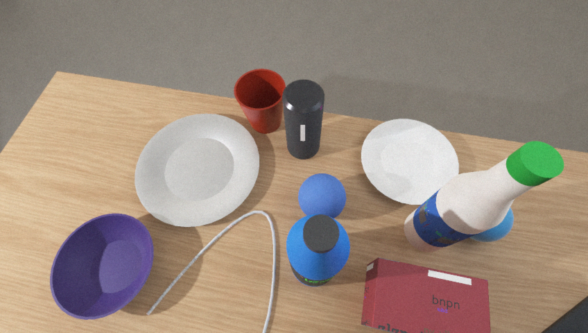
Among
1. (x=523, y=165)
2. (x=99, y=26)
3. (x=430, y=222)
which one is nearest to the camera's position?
(x=523, y=165)

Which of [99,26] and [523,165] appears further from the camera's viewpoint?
[99,26]

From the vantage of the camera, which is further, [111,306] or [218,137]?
[218,137]

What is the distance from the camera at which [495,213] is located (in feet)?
0.896

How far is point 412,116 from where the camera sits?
1.309 meters

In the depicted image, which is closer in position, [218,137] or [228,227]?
[228,227]

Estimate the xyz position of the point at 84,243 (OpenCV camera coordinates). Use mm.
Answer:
(-291, 107, 417)

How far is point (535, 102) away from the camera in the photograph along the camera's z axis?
4.343 feet

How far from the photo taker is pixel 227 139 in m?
0.493

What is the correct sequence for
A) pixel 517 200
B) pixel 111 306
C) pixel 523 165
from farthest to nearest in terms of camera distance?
1. pixel 517 200
2. pixel 111 306
3. pixel 523 165

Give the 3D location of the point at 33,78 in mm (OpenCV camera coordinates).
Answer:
(-1268, -427, 1460)

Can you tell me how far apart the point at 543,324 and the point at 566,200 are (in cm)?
18.6

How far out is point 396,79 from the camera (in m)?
1.398

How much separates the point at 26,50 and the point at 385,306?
2056mm

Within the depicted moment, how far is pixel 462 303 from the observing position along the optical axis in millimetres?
327

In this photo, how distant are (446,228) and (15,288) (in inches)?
22.13

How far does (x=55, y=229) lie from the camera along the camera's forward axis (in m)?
0.444

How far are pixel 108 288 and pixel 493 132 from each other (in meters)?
1.425

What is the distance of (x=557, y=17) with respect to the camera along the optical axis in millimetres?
1539

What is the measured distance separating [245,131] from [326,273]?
28.6 cm

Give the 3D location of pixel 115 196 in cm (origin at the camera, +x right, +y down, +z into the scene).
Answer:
(-27.6, 4.7, 46.4)

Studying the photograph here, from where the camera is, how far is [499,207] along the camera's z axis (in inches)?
10.51

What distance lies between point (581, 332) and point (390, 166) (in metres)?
0.301
